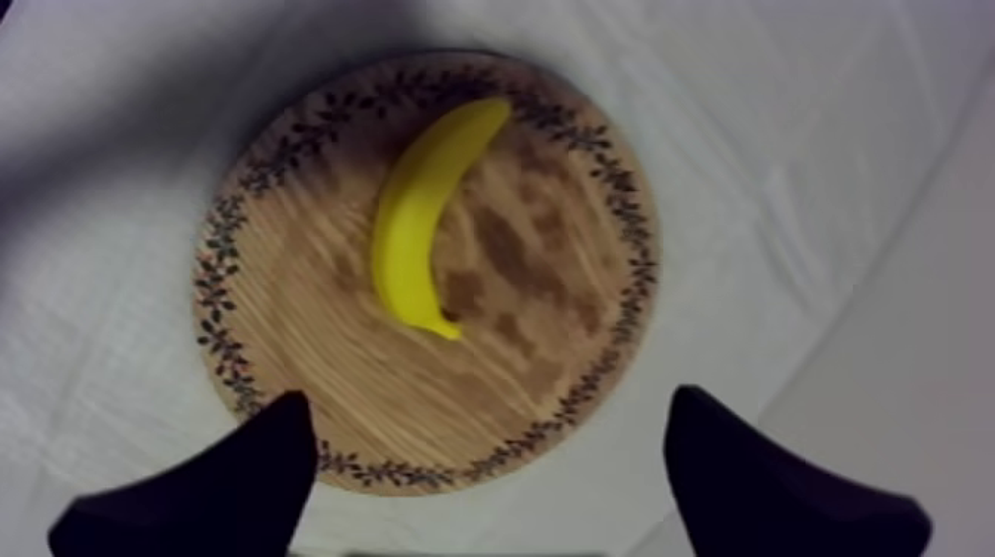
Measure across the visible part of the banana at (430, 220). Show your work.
Real size ≈ 12.1 cm
Endpoints: (407, 324), (455, 109)
Apparent size = √((455 − 407)² + (324 − 109)²) = 220 px
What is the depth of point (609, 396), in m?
0.424
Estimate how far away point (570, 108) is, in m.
0.323
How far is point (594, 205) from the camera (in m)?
0.357
